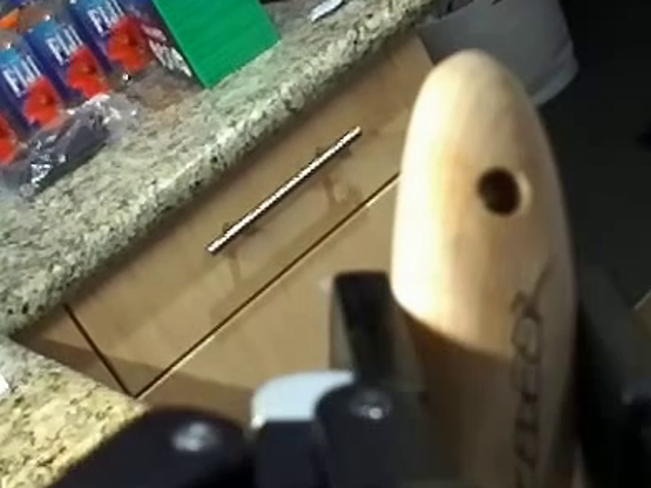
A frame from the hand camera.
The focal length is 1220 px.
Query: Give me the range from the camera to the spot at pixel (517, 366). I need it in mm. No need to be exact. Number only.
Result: 151
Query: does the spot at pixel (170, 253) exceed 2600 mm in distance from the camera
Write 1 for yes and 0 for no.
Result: 0
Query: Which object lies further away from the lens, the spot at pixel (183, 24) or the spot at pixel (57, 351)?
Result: spot at pixel (183, 24)
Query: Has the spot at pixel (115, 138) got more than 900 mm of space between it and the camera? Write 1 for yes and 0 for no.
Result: 1
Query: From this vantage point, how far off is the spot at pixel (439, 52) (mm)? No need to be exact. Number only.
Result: 2875
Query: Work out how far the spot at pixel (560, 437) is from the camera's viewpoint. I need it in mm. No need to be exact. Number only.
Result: 156
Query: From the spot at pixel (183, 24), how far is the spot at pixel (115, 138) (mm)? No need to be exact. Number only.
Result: 143
